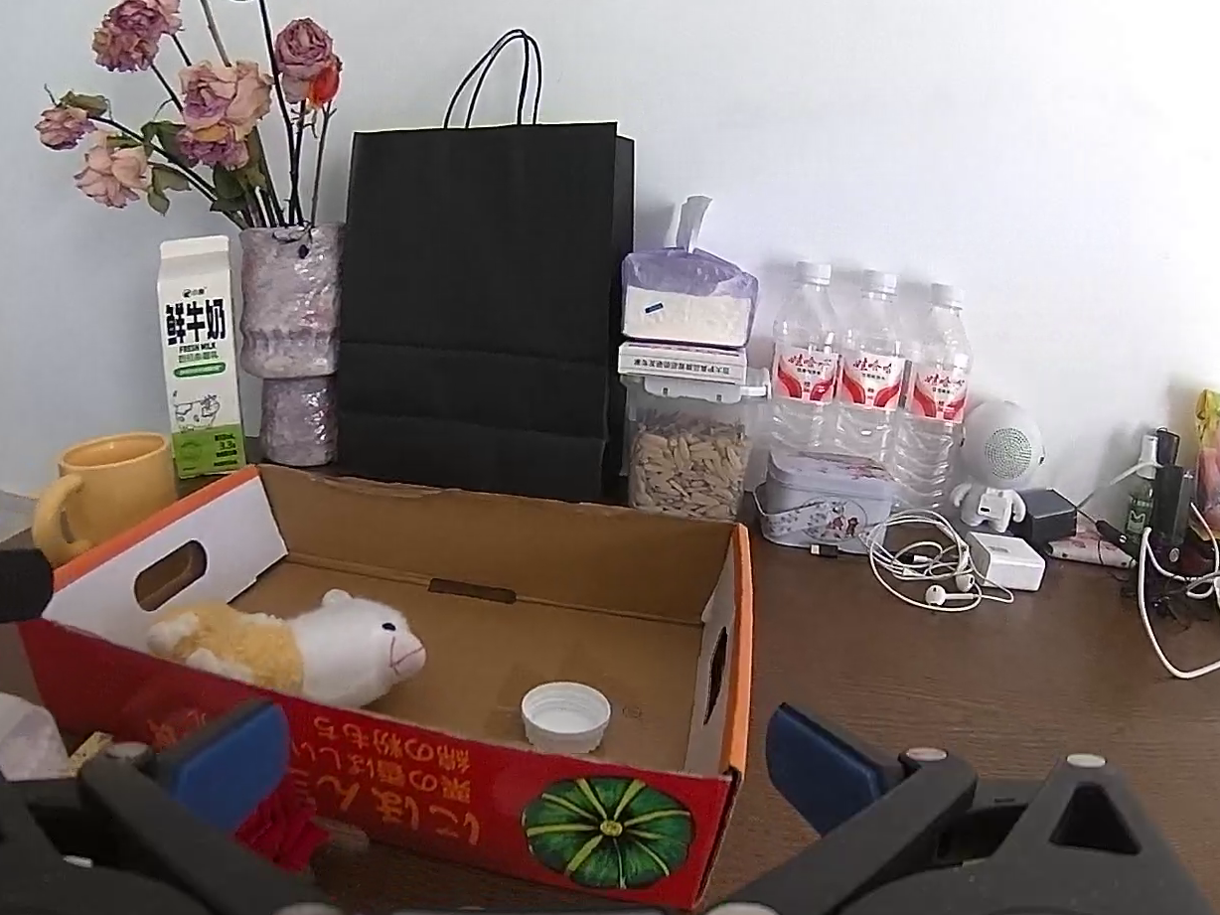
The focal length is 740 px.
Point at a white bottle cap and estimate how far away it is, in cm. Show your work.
Position in the image: (564, 714)
Edges: (520, 714), (609, 722)
Apparent span = sqrt((609 - 520)^2 + (722 - 714)^2) = 89 px
Physical span: about 4.1 cm
Depth = focal length * physical span / apparent span = 740 * 4.1 / 89 = 34.1 cm
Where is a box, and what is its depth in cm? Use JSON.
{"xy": [427, 793], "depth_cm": 25.1}
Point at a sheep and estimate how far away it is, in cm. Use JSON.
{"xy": [298, 650], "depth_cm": 31.2}
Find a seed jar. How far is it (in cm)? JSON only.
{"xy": [686, 451], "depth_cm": 58.9}
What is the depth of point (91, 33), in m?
0.716
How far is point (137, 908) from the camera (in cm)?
5.3
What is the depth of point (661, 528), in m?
0.428
